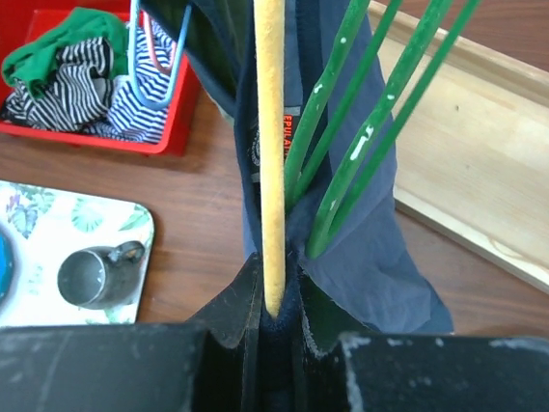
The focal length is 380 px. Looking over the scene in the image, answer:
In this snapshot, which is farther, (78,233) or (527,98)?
(78,233)

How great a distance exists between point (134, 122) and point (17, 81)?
20.7 centimetres

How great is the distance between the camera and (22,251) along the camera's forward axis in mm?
674

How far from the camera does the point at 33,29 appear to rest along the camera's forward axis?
30.04 inches

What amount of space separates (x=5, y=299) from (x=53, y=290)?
102 millimetres

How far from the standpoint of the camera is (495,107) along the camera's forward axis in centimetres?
52.7

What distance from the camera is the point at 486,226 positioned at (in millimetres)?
503

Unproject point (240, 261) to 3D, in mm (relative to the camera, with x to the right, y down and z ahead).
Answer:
(-52, 86, 582)

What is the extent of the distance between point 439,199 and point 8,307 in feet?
2.408

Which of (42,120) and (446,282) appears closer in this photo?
(446,282)

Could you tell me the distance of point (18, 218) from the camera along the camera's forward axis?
0.689 m

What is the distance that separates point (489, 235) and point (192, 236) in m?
0.433

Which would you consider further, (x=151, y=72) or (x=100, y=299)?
(x=151, y=72)

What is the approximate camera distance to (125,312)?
1.990ft

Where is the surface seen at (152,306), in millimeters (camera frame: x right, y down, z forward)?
(-194, 160, 604)

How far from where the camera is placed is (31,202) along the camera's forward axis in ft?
2.259

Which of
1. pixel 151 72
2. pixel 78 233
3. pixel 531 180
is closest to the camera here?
pixel 531 180

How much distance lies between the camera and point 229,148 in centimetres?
61.9

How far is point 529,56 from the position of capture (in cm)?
53.7

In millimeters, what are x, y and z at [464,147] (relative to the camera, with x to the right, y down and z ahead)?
(267, -83, 528)

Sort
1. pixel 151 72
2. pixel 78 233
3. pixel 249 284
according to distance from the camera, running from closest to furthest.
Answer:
1. pixel 249 284
2. pixel 151 72
3. pixel 78 233

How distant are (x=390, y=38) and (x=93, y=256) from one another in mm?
547
